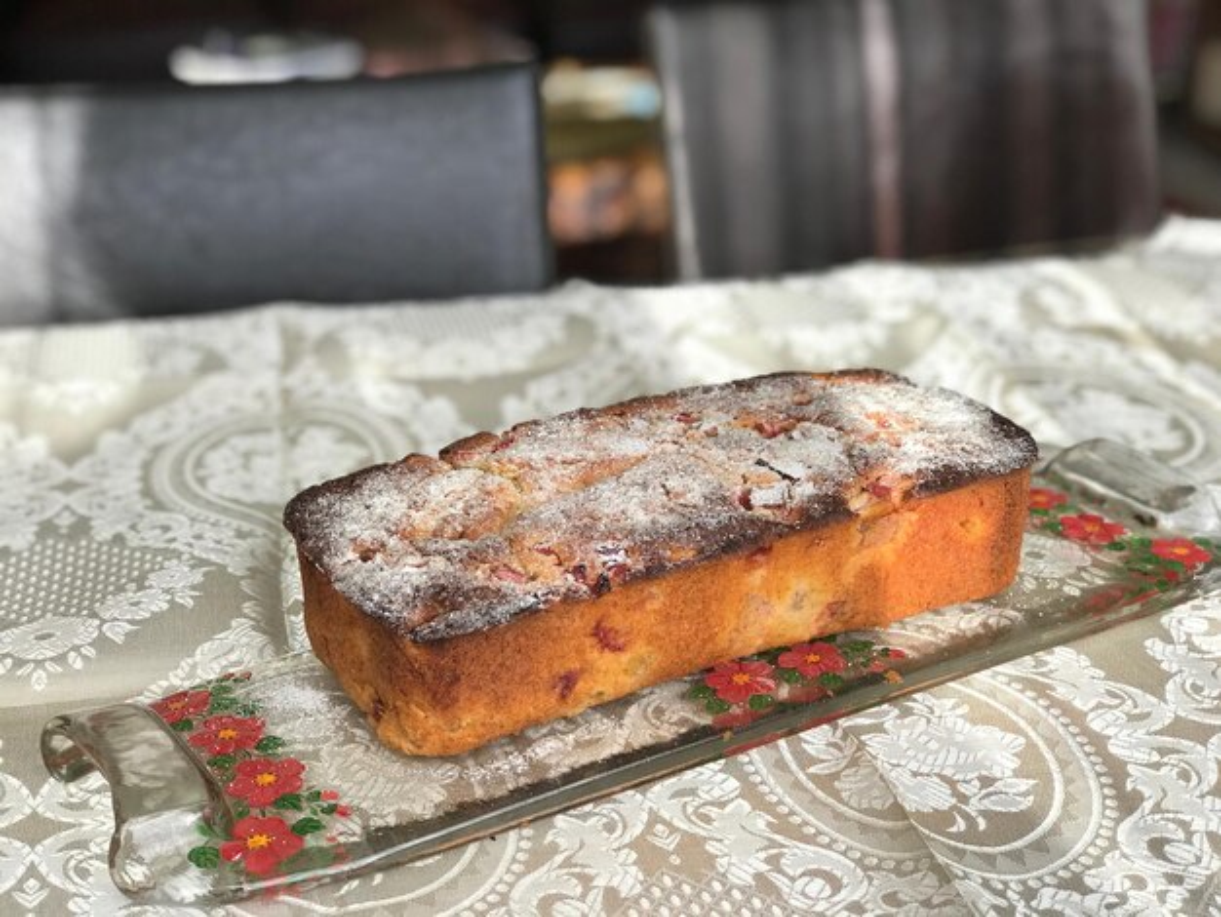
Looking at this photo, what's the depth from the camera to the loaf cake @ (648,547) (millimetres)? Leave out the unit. 749
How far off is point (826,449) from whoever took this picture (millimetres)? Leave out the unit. 807
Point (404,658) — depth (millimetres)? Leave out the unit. 718
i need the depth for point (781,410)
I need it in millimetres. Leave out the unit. 846
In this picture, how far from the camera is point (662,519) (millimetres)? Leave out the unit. 762
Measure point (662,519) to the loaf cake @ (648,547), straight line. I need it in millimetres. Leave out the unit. 16
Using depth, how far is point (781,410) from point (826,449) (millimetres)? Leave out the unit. 44
